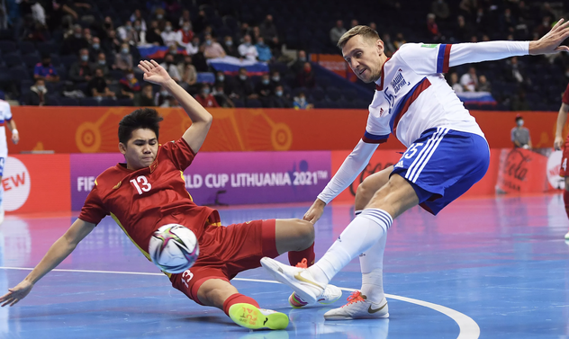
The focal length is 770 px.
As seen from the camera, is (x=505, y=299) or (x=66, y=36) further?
(x=66, y=36)

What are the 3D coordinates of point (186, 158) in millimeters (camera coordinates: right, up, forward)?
(-701, 78, 5533)

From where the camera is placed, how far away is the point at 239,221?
12474 mm

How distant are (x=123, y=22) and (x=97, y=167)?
5934 mm

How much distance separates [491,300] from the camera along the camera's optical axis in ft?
18.3

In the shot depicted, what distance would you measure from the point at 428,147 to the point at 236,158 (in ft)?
43.5

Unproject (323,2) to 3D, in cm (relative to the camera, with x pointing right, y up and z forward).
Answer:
(141, 602, 2761)

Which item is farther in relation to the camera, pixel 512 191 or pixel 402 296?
pixel 512 191

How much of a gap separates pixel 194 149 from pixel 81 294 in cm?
168

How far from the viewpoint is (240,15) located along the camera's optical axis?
24144 millimetres

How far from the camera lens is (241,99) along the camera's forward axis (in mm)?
19281

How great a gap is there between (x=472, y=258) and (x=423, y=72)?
3.72 meters

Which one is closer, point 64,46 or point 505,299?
point 505,299

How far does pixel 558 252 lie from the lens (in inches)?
340

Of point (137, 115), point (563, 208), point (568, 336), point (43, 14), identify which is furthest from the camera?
point (43, 14)

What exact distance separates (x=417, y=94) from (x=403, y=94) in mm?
88

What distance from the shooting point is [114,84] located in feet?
59.5

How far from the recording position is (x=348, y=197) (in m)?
18.9

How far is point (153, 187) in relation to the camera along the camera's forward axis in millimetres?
5339

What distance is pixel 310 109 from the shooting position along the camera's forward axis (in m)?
19.9

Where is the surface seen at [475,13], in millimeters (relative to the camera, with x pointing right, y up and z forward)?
(7232, 5922, 28950)

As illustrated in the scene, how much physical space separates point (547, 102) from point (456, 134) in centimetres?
2177

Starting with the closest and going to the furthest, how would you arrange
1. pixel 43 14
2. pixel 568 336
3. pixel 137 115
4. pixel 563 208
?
pixel 568 336, pixel 137 115, pixel 563 208, pixel 43 14
